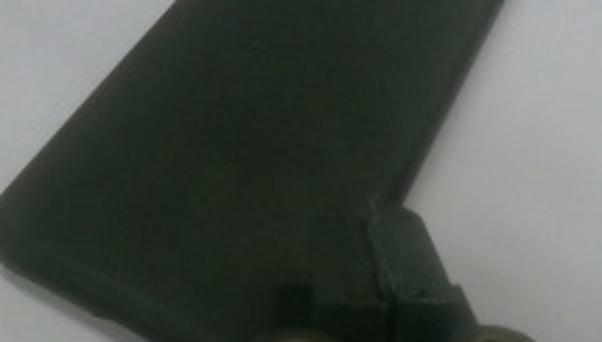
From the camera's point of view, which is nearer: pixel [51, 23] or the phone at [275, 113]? phone at [275, 113]
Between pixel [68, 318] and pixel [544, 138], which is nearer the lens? pixel [68, 318]
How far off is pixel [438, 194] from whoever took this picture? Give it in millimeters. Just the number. 146
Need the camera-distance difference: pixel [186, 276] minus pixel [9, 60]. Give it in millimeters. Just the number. -40
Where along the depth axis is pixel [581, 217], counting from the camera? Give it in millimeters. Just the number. 144
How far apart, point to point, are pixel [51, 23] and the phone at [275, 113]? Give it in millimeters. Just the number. 73
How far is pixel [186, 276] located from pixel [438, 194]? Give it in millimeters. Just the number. 63
